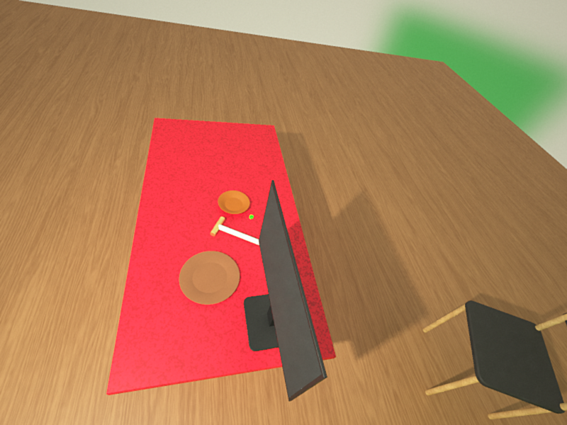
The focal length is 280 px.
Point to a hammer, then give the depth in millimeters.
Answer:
(232, 231), 1394 millimeters

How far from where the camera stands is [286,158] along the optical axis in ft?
9.30

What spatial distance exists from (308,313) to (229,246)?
749 millimetres

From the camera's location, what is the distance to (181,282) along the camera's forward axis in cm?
119.3

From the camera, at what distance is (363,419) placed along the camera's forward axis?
60.44 inches

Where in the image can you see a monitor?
[283,307]

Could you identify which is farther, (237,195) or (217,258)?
(237,195)

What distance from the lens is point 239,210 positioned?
4.964 feet

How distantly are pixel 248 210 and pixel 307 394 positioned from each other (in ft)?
3.48

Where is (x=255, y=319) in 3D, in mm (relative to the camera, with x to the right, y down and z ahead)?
(-114, 435, 1160)

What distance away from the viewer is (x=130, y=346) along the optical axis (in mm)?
1022

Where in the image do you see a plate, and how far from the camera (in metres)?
[233,202], 1.542 metres

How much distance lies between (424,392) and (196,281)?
150.0 cm

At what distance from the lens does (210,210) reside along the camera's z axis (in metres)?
1.48

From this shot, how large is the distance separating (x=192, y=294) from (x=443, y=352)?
168.1 cm

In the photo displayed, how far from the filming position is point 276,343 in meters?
1.11

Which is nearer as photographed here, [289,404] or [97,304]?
[289,404]

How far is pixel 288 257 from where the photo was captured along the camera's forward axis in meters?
0.82

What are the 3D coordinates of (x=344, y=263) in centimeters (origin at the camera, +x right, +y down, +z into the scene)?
(46.6, 38.5, 216.3)
